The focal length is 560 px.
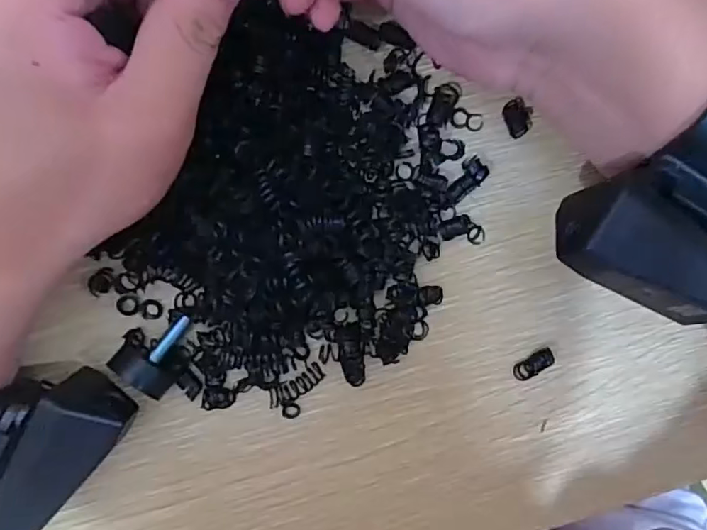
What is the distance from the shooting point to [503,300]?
0.800ft

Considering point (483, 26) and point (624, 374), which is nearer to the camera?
point (483, 26)

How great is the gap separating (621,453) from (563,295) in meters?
0.080

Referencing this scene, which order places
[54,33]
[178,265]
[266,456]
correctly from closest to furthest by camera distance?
[54,33] → [178,265] → [266,456]

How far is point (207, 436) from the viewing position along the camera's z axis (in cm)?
24.7

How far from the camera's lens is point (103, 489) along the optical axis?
0.246 metres

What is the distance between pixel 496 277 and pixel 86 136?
0.536 ft

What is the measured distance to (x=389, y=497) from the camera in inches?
9.88

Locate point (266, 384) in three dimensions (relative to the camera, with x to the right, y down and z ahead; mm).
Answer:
(-36, 51, 243)

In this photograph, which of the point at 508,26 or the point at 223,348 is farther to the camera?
the point at 223,348

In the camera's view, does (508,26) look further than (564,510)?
No

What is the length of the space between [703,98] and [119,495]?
0.879ft

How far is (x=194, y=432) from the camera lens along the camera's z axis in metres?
0.246

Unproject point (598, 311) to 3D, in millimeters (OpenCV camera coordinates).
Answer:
(108, 21, 242)

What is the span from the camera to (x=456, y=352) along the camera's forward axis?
0.246 m

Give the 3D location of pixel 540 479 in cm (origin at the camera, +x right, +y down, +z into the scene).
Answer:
(8.5, 9.7, 25.1)

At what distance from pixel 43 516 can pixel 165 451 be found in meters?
0.047

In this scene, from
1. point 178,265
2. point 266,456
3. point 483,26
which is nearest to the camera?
point 483,26

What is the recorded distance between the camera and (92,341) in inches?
9.70

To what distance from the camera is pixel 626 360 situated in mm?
247

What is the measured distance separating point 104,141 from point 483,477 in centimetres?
20.1

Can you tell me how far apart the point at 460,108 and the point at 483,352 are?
10.6 cm

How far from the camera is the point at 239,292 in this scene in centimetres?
22.0
